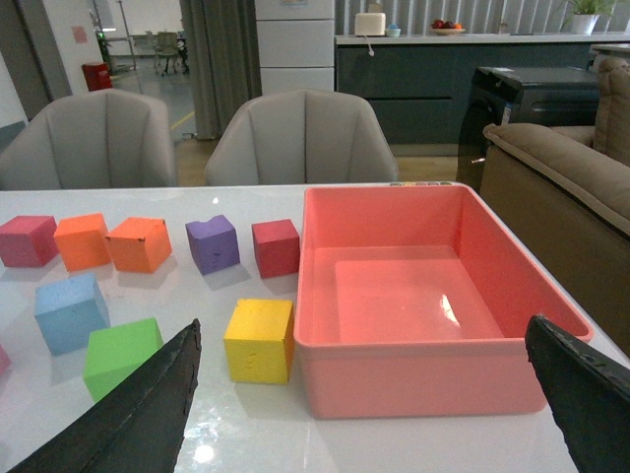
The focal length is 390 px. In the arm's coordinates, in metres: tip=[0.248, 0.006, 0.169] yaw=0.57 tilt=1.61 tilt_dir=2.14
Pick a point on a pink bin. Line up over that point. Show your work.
Pink bin: at (420, 295)
Spot straight below the gripper: below the picture
Offset right in the picture ≈ 0.125 m
Offset up in the picture ≈ 0.354 m
Picture right, in the arm's axes = (cos(yaw), sin(yaw)) = (cos(0.57), sin(0.57)) = (0.842, 0.540)
Picture up, in the arm's axes = (-sin(yaw), cos(yaw)) = (-0.540, 0.842)
Move = offset right × picture right + offset up × picture up = 0.125 × (0.842, 0.540) + 0.354 × (-0.540, 0.842) = (-0.086, 0.366) m
Target = tip + move = (0.248, 0.006) + (-0.086, 0.366) = (0.162, 0.372) m
Length of the move = √((-0.086)² + 0.366²) = 0.376 m
Lined up already (within 0.02 m)? 0.376 ≥ 0.02, so no
